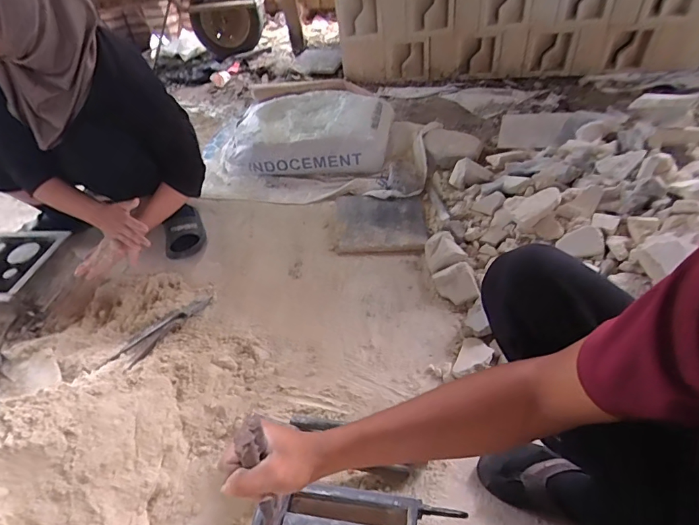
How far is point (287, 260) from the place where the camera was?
45.30 inches

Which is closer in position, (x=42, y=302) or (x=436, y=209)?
(x=42, y=302)

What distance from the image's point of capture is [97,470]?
646mm

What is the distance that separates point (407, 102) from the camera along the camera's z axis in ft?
5.912

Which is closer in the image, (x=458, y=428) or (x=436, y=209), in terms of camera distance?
(x=458, y=428)

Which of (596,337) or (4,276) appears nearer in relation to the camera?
(596,337)

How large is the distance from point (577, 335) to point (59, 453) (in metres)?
0.737

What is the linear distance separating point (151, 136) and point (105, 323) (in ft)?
1.522

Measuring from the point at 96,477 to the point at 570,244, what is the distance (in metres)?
1.053

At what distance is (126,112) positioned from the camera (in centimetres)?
95.6

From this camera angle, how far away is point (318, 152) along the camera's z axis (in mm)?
1368

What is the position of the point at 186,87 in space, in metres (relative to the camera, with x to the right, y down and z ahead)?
(-0.809, -0.864, 2.082)

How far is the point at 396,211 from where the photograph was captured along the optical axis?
4.110 feet

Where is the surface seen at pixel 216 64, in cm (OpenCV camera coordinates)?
(-68.9, -102.5, 217.6)

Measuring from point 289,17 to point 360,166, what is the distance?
1.233 m

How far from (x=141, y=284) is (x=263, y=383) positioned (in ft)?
1.519

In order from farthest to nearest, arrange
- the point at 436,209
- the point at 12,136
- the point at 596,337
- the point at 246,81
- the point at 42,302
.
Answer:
the point at 246,81
the point at 436,209
the point at 42,302
the point at 12,136
the point at 596,337

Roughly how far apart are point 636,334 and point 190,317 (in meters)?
0.923

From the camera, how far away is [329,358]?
0.922 meters

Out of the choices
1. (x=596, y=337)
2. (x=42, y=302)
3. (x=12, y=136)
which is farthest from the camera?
(x=42, y=302)

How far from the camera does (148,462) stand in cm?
70.2

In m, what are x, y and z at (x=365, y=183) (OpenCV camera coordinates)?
(0.053, -0.254, 1.355)

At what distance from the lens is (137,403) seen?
0.739 meters
